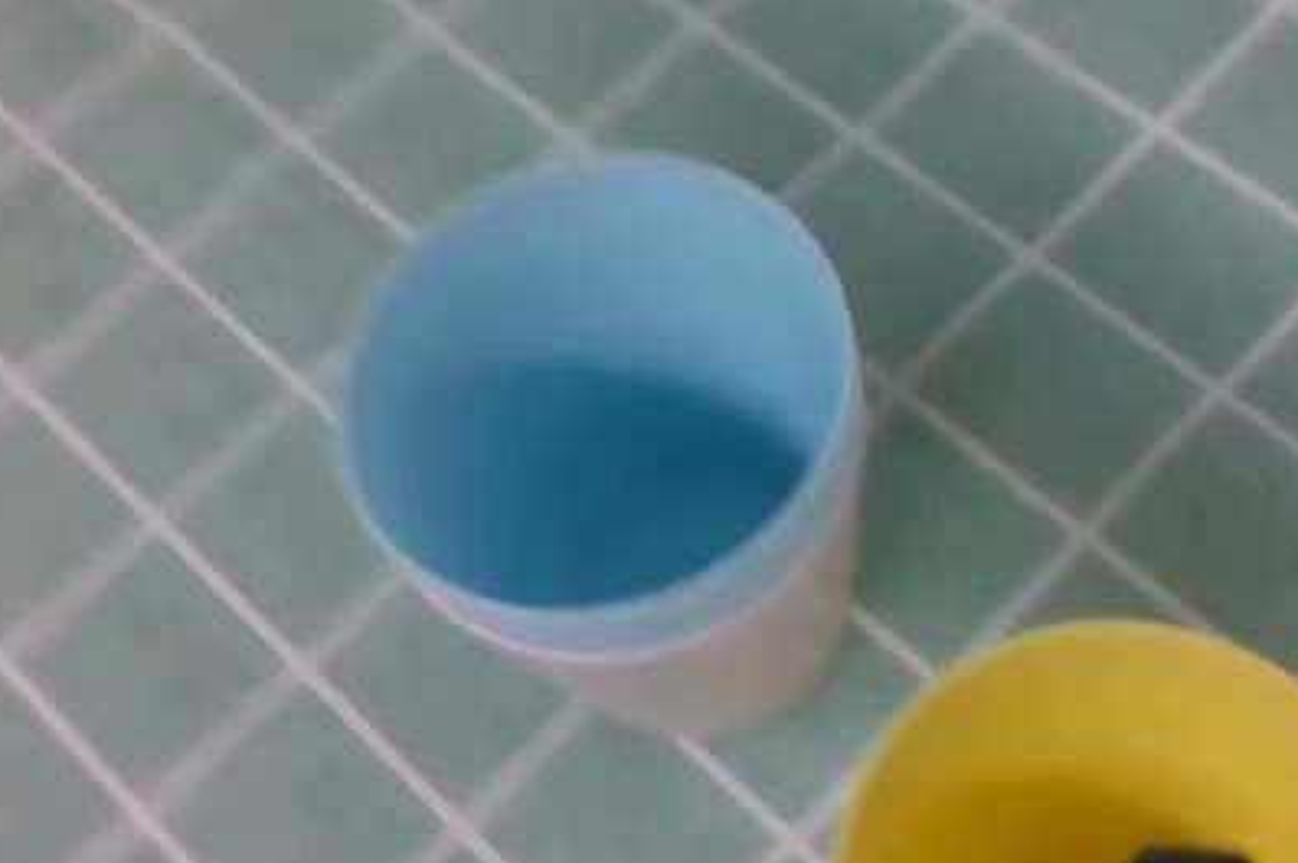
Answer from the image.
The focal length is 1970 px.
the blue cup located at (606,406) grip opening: 8.0 centimetres
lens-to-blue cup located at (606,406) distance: 36.8 centimetres
